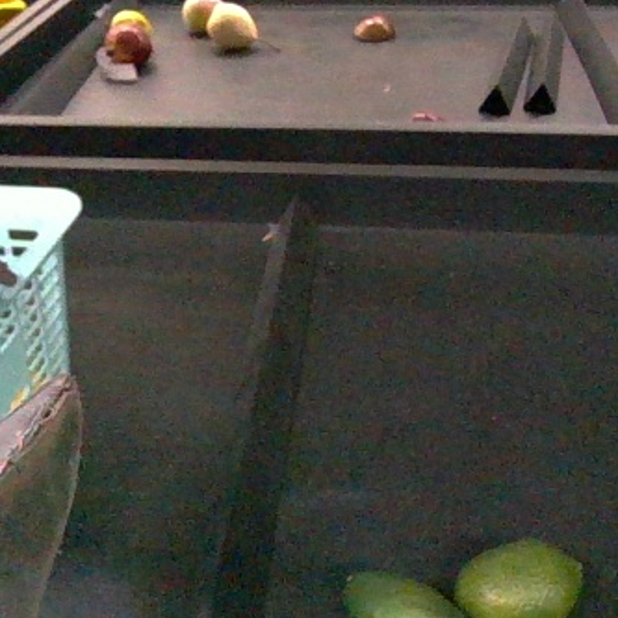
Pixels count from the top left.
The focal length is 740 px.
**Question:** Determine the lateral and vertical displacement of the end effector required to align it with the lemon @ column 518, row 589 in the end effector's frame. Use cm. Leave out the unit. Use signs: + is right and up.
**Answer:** (+11.0, -33.8)

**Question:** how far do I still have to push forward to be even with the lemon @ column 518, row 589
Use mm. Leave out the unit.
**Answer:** 206

